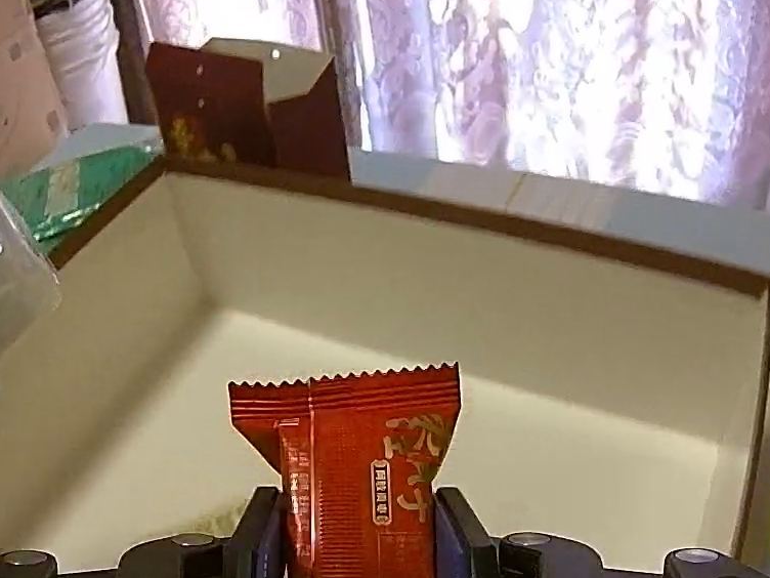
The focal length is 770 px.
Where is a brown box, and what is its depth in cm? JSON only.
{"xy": [243, 101], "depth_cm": 41.1}
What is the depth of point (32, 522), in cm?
38.3
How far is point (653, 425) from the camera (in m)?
0.384
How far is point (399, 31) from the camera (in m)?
1.435
